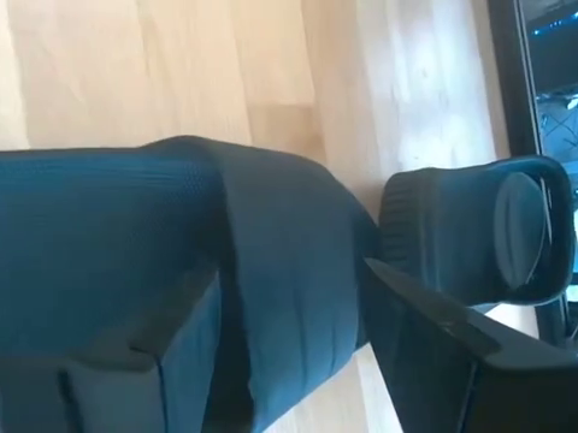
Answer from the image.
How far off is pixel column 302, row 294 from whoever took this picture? ~14.2 centimeters
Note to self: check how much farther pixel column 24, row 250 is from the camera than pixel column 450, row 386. ~4.0 centimeters
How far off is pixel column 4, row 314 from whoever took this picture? ~10.4 centimeters
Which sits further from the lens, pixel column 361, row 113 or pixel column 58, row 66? Pixel column 361, row 113
